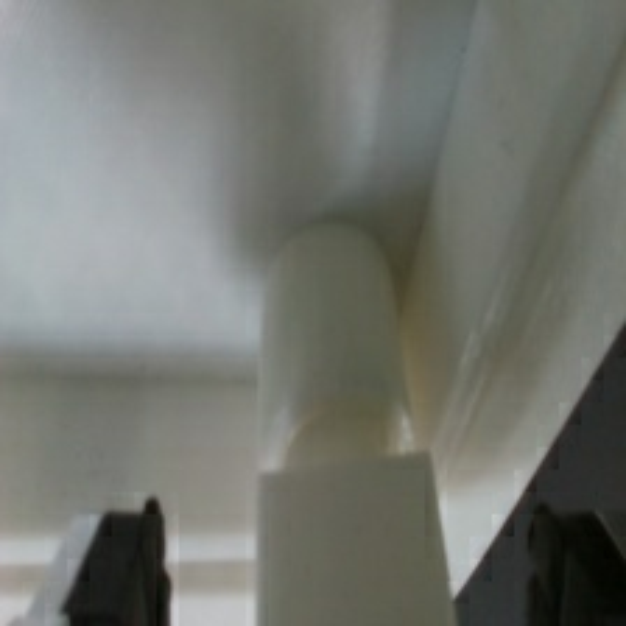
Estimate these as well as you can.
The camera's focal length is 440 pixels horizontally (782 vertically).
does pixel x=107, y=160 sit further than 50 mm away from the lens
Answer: Yes
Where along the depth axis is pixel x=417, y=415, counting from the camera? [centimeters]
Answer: 10.2 cm
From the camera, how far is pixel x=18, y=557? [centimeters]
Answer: 9.3 cm
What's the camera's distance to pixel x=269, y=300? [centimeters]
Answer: 9.8 cm
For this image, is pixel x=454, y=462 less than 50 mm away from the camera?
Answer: No
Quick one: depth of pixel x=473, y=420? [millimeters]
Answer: 92 mm
